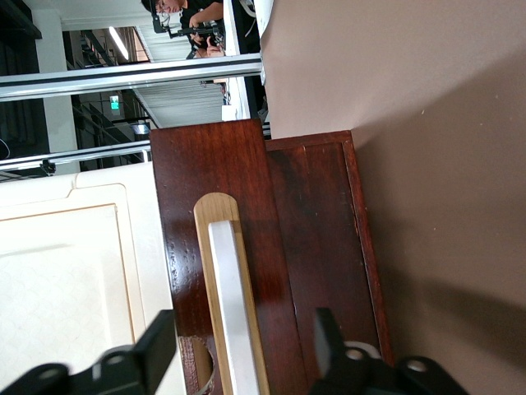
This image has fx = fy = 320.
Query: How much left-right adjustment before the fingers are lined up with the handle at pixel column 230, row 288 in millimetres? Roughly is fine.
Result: 7 millimeters left
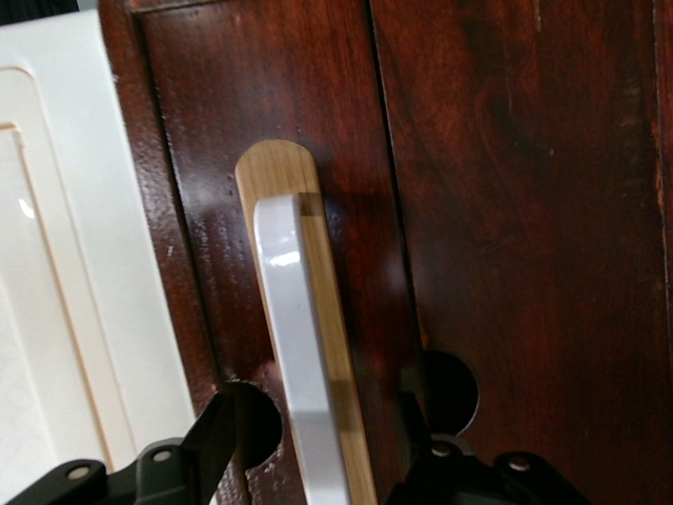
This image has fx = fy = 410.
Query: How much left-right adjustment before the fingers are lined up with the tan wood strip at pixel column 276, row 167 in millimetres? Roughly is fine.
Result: 11 millimeters left
